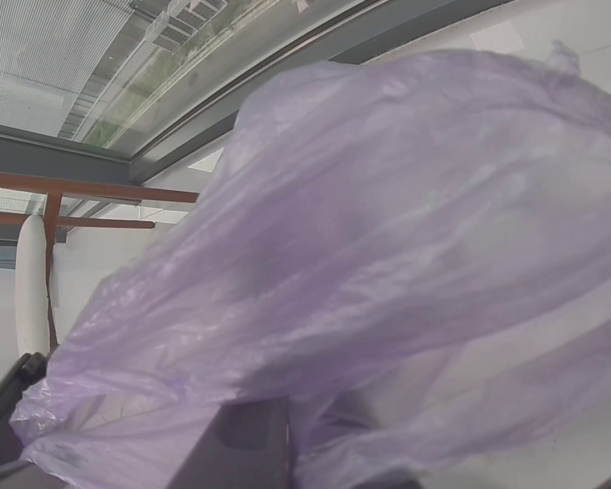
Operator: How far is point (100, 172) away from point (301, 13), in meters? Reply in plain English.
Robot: Looks like 0.840 metres.
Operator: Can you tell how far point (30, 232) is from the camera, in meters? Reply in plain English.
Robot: 0.401 metres from the camera.
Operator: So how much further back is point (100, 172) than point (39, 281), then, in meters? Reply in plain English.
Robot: About 0.464 metres further away.
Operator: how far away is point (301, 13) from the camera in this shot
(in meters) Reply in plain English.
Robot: Roughly 0.421 metres from the viewpoint.
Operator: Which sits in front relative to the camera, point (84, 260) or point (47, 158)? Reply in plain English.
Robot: It's point (47, 158).
